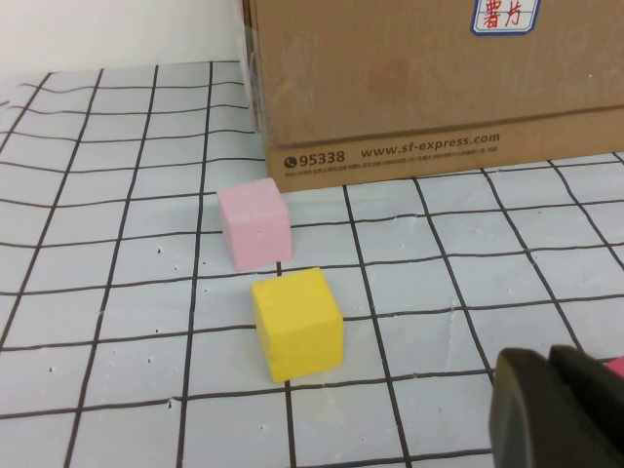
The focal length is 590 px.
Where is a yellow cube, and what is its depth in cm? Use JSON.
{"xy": [297, 324], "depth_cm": 26.3}
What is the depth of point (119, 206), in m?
0.392
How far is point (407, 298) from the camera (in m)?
0.321
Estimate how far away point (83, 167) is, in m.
0.428
